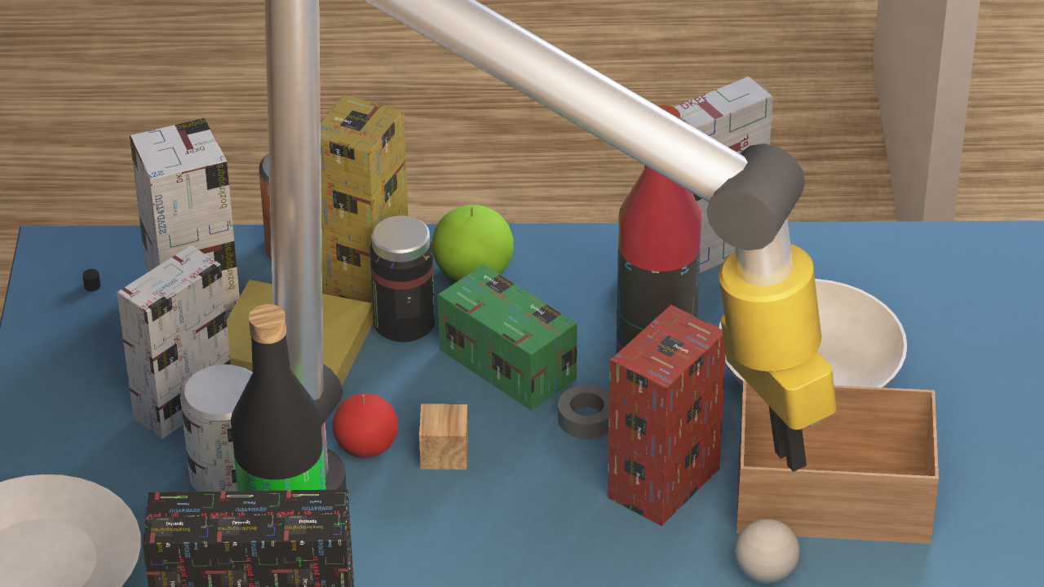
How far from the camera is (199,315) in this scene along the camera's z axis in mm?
2640

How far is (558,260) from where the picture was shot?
2.875 metres

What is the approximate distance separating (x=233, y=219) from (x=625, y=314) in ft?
4.945

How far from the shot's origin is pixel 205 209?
271.6 cm

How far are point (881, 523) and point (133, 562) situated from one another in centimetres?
66.5

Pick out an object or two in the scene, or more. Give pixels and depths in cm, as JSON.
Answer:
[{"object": "box", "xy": [507, 337], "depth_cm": 268.1}]

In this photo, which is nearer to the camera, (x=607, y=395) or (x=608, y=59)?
(x=607, y=395)

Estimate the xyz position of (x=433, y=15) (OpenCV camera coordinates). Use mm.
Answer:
(-67, -209, 2167)

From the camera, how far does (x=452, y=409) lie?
2650 mm

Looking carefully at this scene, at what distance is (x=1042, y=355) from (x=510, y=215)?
144.5 cm

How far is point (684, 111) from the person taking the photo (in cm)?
275.0

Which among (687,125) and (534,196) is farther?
(534,196)

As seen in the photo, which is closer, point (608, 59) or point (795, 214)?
point (795, 214)

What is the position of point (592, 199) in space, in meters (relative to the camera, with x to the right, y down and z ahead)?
(0.101, -0.135, 4.129)

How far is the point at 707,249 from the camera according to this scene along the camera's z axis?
2844mm

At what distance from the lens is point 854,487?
2538mm

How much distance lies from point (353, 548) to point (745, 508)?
0.353m

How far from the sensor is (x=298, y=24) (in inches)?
88.29
